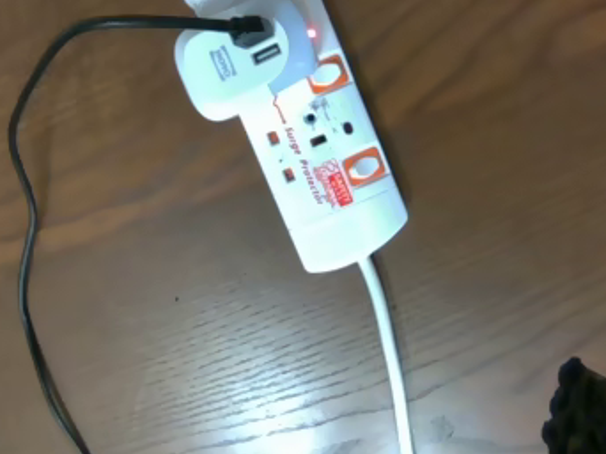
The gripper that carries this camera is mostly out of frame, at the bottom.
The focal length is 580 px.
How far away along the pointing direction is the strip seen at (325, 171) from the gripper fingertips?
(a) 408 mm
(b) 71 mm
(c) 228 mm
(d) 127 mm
(c) 228 mm
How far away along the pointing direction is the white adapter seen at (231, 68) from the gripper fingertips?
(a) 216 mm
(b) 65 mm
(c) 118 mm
(a) 216 mm
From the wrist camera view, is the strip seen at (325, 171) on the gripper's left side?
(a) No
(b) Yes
(a) No
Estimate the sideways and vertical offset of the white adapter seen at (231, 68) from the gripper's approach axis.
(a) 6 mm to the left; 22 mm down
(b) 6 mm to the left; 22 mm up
(b) 6 mm to the left; 22 mm up
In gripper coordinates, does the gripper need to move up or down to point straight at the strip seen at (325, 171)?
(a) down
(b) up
(a) down
